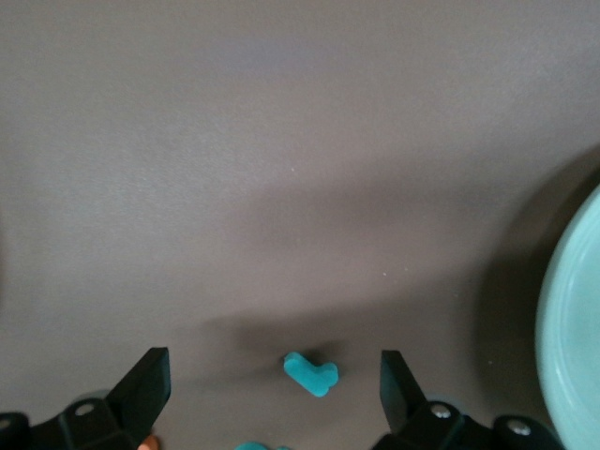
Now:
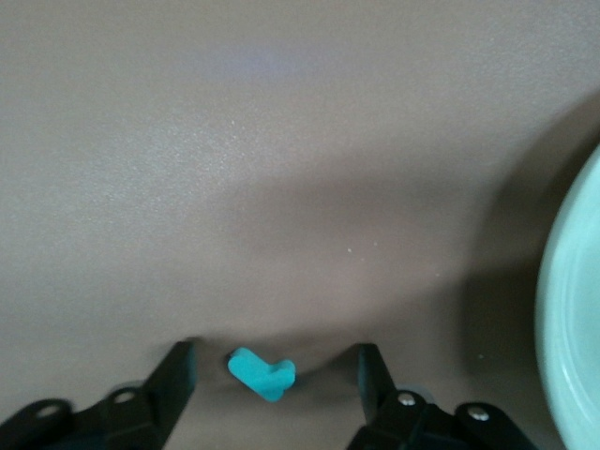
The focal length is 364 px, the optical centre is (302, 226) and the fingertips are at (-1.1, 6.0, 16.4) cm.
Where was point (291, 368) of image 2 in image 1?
[334, 370]
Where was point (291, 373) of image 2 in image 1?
[334, 373]
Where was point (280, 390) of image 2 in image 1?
[326, 387]
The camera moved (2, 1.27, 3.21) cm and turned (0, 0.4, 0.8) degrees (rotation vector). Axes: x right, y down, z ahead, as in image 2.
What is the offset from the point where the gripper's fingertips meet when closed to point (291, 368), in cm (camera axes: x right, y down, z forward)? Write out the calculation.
Match in image 1: (334, 370)
Lens distortion: small
Without the rotation = (334, 370) rotated by (0, -0.4, -0.8) degrees = (333, 369)
Disparity in x = 333 - 291 = 42 px
Pixels from centre = 333 - 302 = 31 px
Depth = (focal length · move right - pixels from centre · move ahead) / disparity = (364 · 2 - 31 · 3.21) / 42 = (728 - 99.51) / 42 = 628.49 / 42 = 15.0 cm
Right of the camera = (x - centre x) · depth / focal length = (291 - 302) · 15.0 / 364 = -0.5 cm
Down from the camera = (y - centre y) · depth / focal length = (368 - 226) · 15.0 / 364 = 5.9 cm
From the fingertips = (right, down, depth) - fingertips = (-0.5, 5.9, 15.0) - (-1.1, 6.0, 16.4) = (0.6, -0.1, -1.4) cm
Would the fingertips close on that exact spot? yes
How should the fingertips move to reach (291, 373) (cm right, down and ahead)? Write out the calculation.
Match in image 1: (334, 373)
Lens distortion: small
Without the rotation = (334, 373) rotated by (0, -0.4, -0.8) degrees = (333, 372)
Disparity in x = 333 - 291 = 42 px
Pixels from centre = 333 - 302 = 31 px
Depth = (focal length · move right - pixels from centre · move ahead) / disparity = (364 · 2 - 31 · 3.21) / 42 = (728 - 99.51) / 42 = 628.49 / 42 = 15.0 cm
Right of the camera = (x - centre x) · depth / focal length = (291 - 302) · 15.0 / 364 = -0.5 cm
Down from the camera = (y - centre y) · depth / focal length = (373 - 226) · 15.0 / 364 = 6.1 cm
From the fingertips = (right, down, depth) - fingertips = (-0.5, 6.1, 15.0) - (-1.1, 6.0, 16.4) = (0.6, 0.1, -1.4) cm
Would the fingertips close on that exact spot? yes
